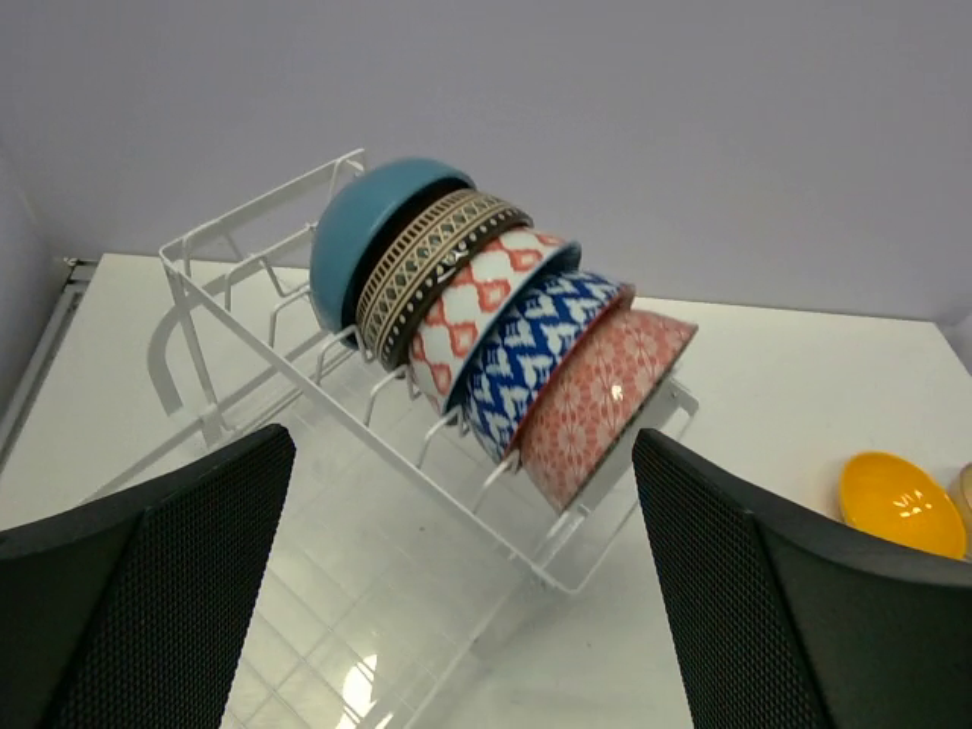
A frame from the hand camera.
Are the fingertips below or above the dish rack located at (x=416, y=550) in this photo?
Above.
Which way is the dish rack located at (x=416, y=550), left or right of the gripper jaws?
Left.
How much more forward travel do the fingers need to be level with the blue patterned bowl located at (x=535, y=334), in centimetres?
9.8 centimetres.
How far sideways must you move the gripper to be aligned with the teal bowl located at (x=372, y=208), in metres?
0.050 metres to the left.
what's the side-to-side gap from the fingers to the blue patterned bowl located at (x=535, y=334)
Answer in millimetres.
27 millimetres to the right.
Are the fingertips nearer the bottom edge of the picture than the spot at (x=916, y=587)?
No.
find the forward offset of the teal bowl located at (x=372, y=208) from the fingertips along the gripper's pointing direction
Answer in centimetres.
16.0 centimetres.
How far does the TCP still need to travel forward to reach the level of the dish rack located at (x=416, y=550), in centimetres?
12.8 centimetres.
